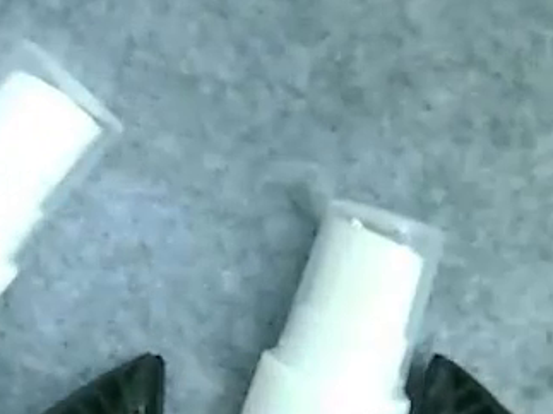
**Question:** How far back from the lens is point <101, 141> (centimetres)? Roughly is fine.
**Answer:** ~11 cm

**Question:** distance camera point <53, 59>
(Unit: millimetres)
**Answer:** ~111 mm

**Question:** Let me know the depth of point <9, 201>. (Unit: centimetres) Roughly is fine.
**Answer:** ~10 cm

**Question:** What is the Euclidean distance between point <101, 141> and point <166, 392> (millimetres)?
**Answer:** ~40 mm

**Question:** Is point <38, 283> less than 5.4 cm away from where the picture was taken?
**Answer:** no

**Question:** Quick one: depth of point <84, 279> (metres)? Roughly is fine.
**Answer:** ~0.11 m

